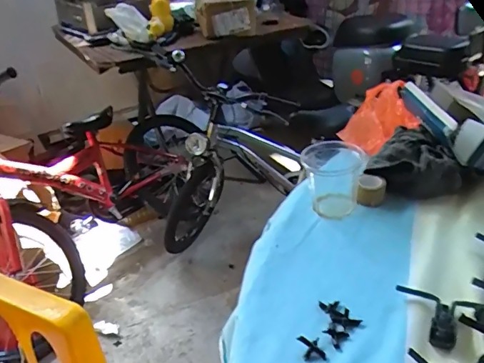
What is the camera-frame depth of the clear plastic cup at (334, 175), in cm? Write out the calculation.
Opposite edges: (334, 140), (334, 218)
True size across the view ≈ 9.5 cm
Size in pixels = 218 - 140 = 78 px
Focal length ≈ 440 px
Depth = focal length × true size / size in pixels = 440 × 9.5 / 78 = 53.6 cm
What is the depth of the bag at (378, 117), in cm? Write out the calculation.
Opposite edges: (340, 139), (402, 100)
True size across the view ≈ 11.4 cm
Size in pixels = √((402 - 340)² + (139 - 100)²) = 73 px
Depth = focal length × true size / size in pixels = 440 × 11.4 / 73 = 68.7 cm
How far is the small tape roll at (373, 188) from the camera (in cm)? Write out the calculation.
Opposite edges: (371, 174), (371, 206)
True size across the view ≈ 3.9 cm
Size in pixels = 206 - 174 = 32 px
Depth = focal length × true size / size in pixels = 440 × 3.9 / 32 = 53.6 cm
